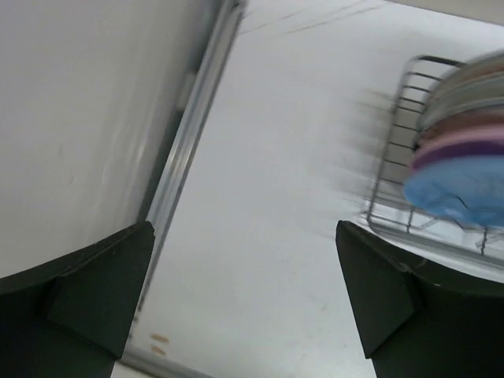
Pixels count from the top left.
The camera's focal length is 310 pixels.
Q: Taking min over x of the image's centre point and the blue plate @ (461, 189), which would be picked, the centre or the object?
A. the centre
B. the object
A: A.
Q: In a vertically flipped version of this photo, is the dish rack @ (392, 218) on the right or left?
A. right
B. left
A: A.
